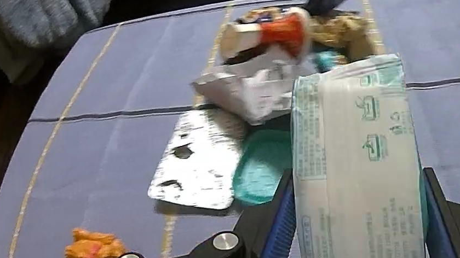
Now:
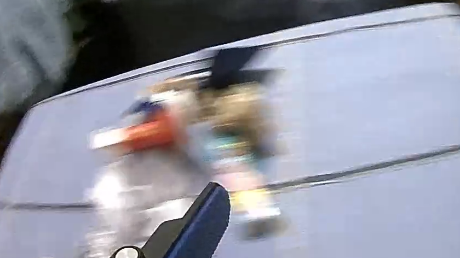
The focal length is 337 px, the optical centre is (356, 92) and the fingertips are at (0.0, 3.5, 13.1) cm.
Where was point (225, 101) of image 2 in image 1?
[335, 24]
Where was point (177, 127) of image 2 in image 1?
[305, 31]
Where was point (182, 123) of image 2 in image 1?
[307, 30]
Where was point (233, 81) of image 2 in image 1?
[329, 13]
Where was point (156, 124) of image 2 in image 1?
[289, 24]
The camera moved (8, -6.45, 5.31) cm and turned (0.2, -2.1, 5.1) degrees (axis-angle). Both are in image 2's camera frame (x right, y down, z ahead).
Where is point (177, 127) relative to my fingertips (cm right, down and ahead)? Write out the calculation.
Match in image 1: (305, 31)
Lens distortion: too large to triangulate
Depth ≈ 19.7 cm
Right of the camera ≈ -11.7 cm
Down from the camera ≈ 2.3 cm
From the fingertips = (right, down, depth) - fingertips = (-11.7, 2.3, 19.7) - (0.0, 3.5, 13.1) = (-11.7, -1.2, 6.6) cm
Between the fingers? no
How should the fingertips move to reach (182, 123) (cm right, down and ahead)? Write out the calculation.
Match in image 1: (307, 30)
Lens distortion: too large to triangulate
Depth ≈ 20.2 cm
Right of the camera ≈ -11.5 cm
Down from the camera ≈ 2.1 cm
From the fingertips = (right, down, depth) - fingertips = (-11.5, 2.1, 20.2) - (0.0, 3.5, 13.1) = (-11.5, -1.4, 7.1) cm
Between the fingers? no
